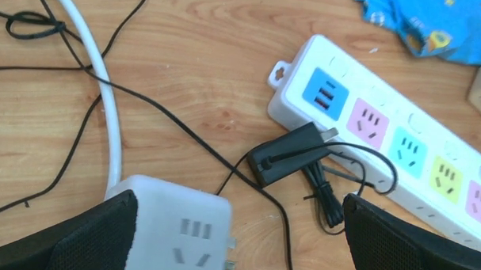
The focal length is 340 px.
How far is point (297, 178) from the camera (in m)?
0.269
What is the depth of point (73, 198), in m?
0.209
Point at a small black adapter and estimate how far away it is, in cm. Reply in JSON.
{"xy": [303, 138], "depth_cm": 22.6}
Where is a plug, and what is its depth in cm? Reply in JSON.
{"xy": [177, 264], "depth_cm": 16.1}
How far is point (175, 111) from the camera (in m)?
0.249
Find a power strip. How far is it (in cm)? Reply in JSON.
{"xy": [457, 192], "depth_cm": 28.3}
